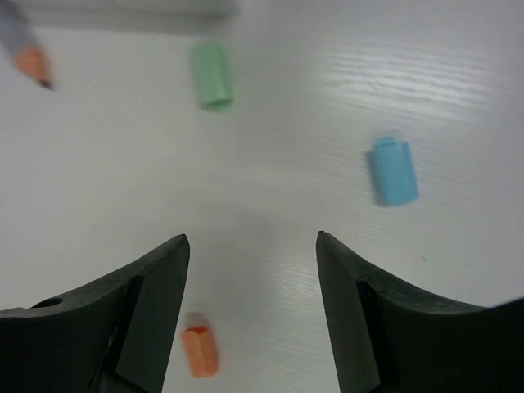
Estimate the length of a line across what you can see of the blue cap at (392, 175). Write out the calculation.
Physical span ≈ 4.8 cm
Opposite edges: (385, 137), (398, 204)
Apparent span = √((398 - 385)² + (204 - 137)²) = 68 px
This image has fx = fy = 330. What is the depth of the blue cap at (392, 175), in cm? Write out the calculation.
Distance from the camera = focal length × physical span / apparent span = 330 × 4.8 / 68 = 23.3 cm
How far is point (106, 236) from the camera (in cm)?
27.5
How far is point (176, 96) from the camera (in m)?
0.25
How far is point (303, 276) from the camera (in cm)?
25.3
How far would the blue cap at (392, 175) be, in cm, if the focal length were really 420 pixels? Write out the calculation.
Distance from the camera = focal length × physical span / apparent span = 420 × 4.8 / 68 = 29.6 cm
